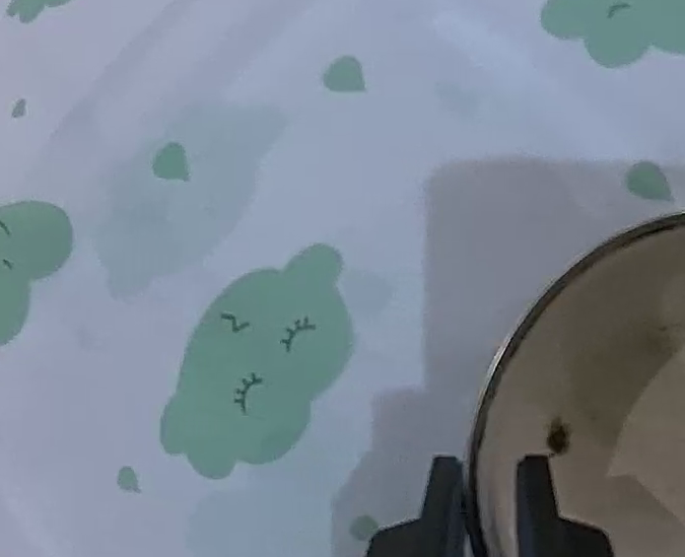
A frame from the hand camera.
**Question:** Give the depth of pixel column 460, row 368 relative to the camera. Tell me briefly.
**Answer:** Estimated at 6.0 in.

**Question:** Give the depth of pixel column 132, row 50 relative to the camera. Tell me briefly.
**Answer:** Estimated at 7.6 in.

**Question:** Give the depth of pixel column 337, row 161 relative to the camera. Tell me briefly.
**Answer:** Estimated at 6.6 in.

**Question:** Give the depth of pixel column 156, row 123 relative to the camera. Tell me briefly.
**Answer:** Estimated at 7.3 in.

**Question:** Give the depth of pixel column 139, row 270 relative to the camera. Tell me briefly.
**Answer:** Estimated at 7.0 in.

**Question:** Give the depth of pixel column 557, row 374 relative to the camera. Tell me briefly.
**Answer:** Estimated at 5.4 in.

